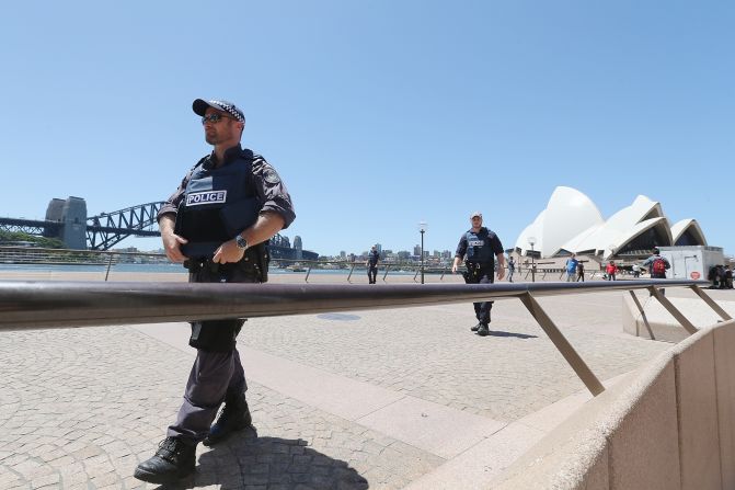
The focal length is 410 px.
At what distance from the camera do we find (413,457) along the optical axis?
2303mm

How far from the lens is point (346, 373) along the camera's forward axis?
3.98m

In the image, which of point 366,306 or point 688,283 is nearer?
point 366,306

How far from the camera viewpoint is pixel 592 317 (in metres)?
8.83

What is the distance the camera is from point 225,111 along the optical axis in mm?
2404

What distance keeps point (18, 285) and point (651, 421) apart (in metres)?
1.95

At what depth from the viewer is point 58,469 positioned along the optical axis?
2072 mm

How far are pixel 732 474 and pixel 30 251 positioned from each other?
17.0 metres

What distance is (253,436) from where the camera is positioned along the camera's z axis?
2539 mm

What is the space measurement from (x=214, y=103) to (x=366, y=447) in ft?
7.24

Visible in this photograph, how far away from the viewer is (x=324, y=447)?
2422mm

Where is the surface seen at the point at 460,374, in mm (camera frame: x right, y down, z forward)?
(923, 1281, 4055)

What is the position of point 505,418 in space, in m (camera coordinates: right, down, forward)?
(0.98, 1.23, 2.90)

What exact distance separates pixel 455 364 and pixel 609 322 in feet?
17.2

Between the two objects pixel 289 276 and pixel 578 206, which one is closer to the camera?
pixel 289 276

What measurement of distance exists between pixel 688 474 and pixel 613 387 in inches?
29.2

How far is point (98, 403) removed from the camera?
2.95m

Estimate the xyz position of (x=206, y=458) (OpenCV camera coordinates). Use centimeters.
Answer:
(-89, 118, 225)

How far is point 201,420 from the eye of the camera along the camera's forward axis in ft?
6.59

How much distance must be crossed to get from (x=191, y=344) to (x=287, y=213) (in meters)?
0.81

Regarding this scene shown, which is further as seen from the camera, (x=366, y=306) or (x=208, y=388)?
(x=208, y=388)

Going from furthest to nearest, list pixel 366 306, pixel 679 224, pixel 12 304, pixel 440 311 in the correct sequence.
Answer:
pixel 679 224, pixel 440 311, pixel 366 306, pixel 12 304

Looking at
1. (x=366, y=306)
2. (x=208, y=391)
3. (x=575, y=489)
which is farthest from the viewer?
(x=208, y=391)
